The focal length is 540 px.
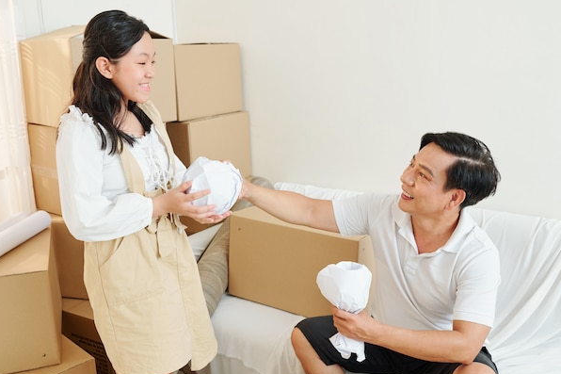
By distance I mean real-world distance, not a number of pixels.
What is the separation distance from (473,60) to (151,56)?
1.28m

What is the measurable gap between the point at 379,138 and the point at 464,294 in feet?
3.71

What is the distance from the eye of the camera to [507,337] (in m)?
1.86

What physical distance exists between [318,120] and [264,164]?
0.43m

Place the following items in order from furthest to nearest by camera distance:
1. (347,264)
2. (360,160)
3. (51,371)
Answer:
(360,160) > (51,371) > (347,264)

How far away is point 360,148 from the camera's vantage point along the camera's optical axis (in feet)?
8.21

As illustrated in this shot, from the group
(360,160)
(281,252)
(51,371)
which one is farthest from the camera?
(360,160)

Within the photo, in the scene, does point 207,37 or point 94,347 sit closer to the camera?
point 94,347

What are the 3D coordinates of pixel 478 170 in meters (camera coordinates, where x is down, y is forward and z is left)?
(-0.04, 1.45, -0.53)

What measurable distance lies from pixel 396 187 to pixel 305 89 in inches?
25.4

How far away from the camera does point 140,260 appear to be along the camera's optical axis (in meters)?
1.45

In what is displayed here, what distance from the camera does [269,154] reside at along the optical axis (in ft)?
9.37

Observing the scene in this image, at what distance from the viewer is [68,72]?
1997mm

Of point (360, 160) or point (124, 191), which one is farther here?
point (360, 160)

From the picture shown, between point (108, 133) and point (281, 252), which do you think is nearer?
point (108, 133)

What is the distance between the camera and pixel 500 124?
6.95 feet

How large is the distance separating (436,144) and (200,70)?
1.41 meters

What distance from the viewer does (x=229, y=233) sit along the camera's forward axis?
2.34m

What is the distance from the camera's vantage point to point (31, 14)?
7.57 ft

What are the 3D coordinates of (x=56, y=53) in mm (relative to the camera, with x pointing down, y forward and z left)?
(-496, 2016, 829)

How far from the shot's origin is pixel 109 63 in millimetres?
1436

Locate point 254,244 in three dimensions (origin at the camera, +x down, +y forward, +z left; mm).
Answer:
(232, 2202, 105)

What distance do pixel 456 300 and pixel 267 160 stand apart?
61.8 inches
